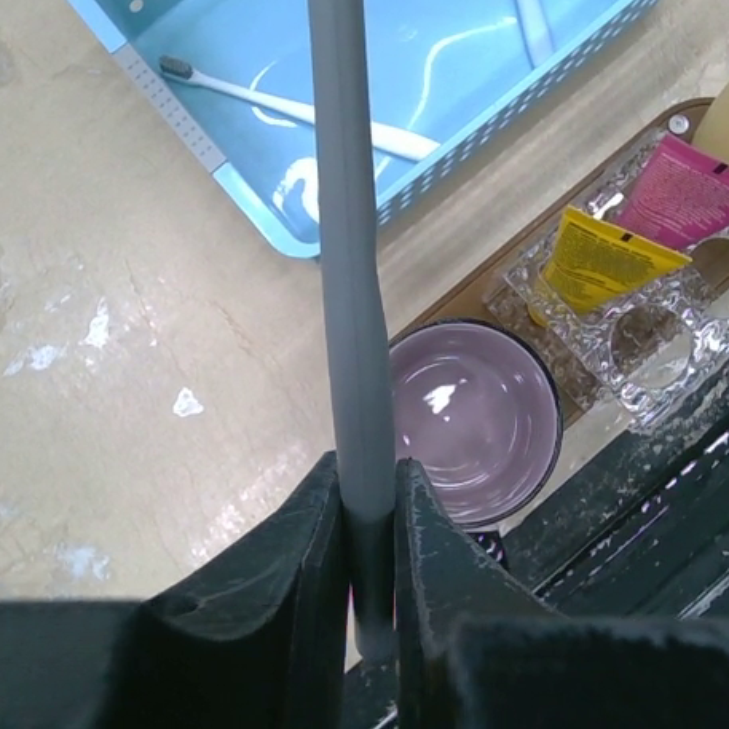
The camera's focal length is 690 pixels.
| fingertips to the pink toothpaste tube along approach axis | 136 mm. |
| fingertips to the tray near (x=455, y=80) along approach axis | 326 mm. |
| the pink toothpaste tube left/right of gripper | Right. |
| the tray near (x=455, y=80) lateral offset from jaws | Right 34 mm. |
